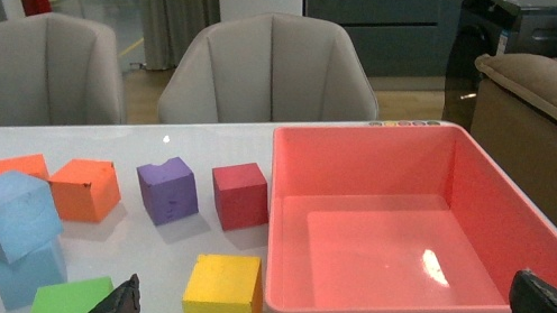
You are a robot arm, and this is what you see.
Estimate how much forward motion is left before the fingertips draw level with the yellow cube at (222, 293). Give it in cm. 20.8 cm.
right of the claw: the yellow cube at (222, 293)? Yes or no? No.
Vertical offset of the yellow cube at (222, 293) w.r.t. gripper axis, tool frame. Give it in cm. Down 20.0 cm.
